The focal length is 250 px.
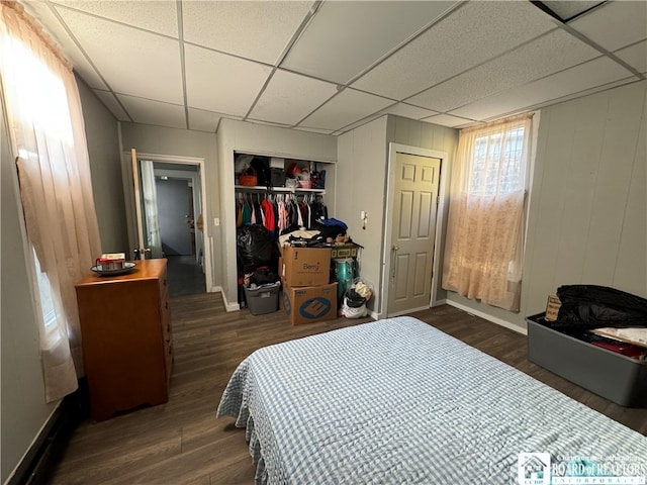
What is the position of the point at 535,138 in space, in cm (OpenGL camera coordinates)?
(226, 111, -269)

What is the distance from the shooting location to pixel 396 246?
10.5ft

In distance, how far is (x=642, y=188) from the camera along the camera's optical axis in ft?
6.84

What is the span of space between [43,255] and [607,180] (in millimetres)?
4205

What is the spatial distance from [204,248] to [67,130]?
2.54 m

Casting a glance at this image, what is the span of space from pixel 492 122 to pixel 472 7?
215cm

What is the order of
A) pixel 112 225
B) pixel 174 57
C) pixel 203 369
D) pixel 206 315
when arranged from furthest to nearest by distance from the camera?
pixel 206 315 > pixel 112 225 > pixel 203 369 > pixel 174 57

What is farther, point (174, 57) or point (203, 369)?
point (203, 369)

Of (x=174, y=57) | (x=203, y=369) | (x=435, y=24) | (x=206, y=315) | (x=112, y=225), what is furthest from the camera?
(x=206, y=315)

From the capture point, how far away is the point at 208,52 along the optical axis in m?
1.70

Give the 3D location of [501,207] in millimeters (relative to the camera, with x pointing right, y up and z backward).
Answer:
(2080, 407, -2939)

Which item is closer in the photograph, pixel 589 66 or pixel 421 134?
pixel 589 66

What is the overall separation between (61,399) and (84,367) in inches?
7.4

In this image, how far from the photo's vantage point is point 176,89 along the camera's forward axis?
2.28 metres

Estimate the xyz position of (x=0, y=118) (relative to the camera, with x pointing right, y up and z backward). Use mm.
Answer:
(-1505, 577, -1175)

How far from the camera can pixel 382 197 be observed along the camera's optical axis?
2996mm

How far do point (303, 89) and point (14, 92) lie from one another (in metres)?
1.79

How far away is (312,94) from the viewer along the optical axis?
7.70 ft

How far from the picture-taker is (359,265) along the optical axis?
3.50 meters

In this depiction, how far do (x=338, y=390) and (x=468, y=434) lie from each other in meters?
0.52

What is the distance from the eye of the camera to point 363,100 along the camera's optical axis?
2.48 meters

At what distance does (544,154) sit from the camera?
2645 mm

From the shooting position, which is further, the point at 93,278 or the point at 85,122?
the point at 85,122
